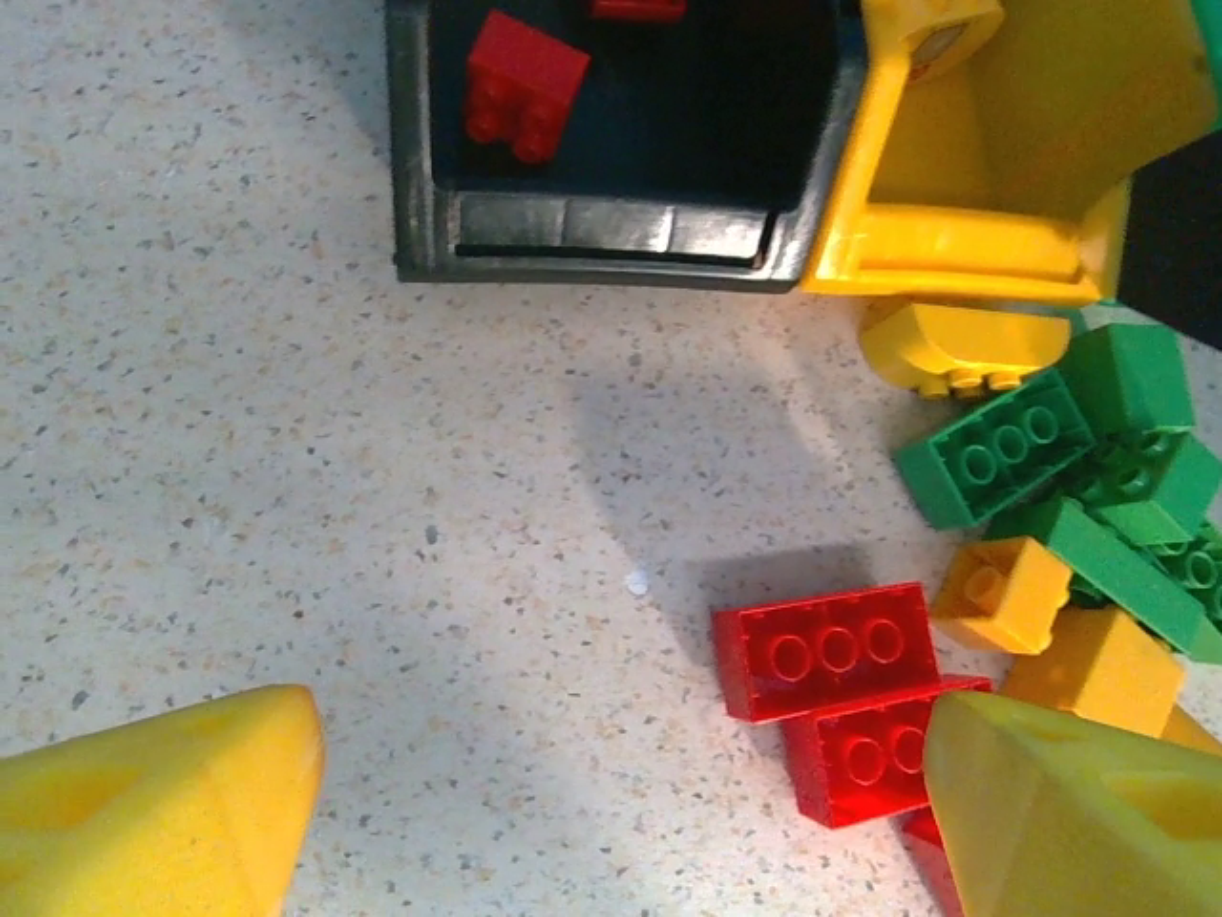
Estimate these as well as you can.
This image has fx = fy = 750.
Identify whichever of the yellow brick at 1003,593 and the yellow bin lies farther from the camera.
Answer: The yellow bin is further away.
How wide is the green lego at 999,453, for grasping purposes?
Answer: It's about 3.2 centimetres across.
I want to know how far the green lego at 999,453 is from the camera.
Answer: 24.7 centimetres.
